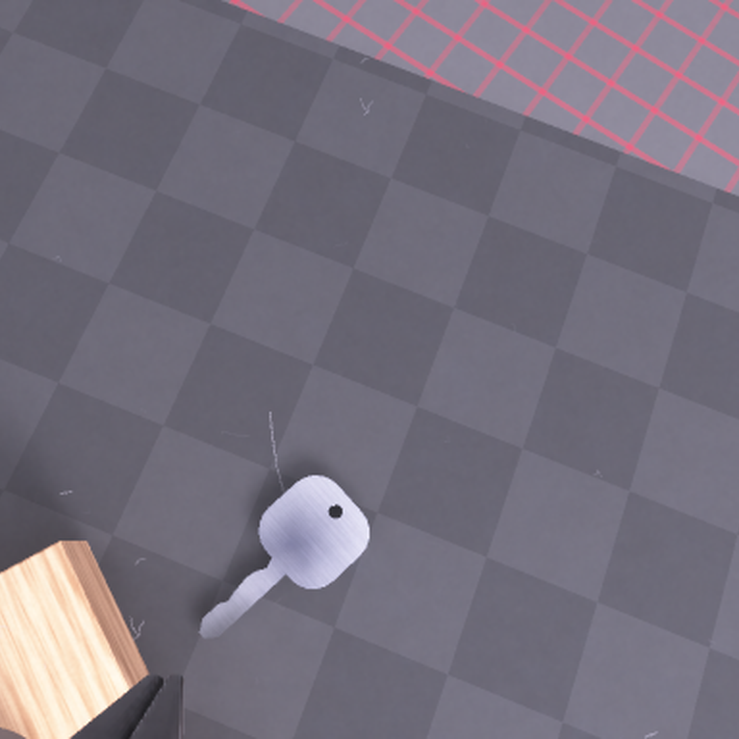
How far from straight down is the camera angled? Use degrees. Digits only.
15
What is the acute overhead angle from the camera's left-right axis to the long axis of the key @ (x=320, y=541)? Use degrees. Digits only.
43
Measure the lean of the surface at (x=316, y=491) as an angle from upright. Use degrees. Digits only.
90
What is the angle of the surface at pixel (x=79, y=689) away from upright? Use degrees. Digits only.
90
